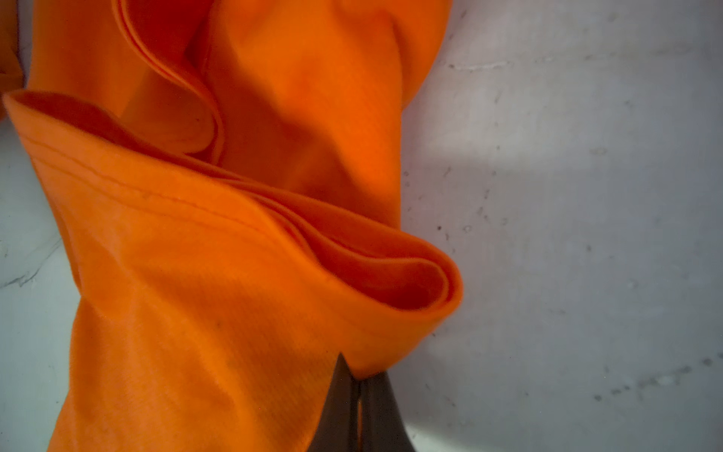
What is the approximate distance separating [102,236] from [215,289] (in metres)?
0.045

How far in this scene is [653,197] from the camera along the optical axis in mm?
75

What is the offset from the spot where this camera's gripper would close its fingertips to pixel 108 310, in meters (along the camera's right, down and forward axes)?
(-0.117, -0.011, 0.024)

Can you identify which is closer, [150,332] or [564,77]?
[564,77]

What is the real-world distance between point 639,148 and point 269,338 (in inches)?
5.08

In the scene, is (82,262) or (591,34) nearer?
(591,34)

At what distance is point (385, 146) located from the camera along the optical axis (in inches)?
3.25

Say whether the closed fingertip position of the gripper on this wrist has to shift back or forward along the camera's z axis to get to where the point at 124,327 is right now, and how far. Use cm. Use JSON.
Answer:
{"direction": "forward", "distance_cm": 1.8}

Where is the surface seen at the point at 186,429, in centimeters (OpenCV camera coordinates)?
(-6.4, 7.3, 9.4)

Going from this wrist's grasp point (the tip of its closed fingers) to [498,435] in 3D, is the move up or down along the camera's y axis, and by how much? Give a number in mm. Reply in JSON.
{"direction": "down", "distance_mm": 20}

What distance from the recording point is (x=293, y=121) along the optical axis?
9.5cm

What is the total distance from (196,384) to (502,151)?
0.136 metres

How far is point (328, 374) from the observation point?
0.276ft

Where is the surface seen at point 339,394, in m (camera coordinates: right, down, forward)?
(-0.005, 0.046, 0.072)

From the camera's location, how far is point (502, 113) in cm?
8.8

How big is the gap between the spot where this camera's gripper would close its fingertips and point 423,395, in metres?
0.027

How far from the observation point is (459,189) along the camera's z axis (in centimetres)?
9.2

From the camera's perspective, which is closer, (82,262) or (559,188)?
(559,188)

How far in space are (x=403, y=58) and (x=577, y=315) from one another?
9.7cm

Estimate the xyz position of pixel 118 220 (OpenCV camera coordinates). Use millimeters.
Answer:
(-76, 0, 81)

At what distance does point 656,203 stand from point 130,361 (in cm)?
19.8

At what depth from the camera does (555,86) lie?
8.3cm

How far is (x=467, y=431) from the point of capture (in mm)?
92

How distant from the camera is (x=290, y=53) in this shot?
9.1 centimetres

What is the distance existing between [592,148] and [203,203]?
0.121 m
